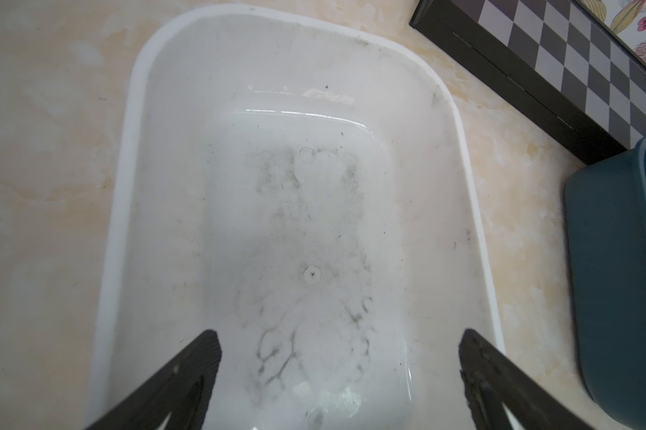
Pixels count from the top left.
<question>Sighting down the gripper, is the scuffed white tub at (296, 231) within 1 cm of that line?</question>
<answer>no</answer>
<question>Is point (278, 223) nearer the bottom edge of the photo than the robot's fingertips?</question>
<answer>no</answer>
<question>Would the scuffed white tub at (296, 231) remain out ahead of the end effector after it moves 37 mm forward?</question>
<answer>yes</answer>
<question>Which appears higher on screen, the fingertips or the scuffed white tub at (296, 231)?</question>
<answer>the scuffed white tub at (296, 231)</answer>
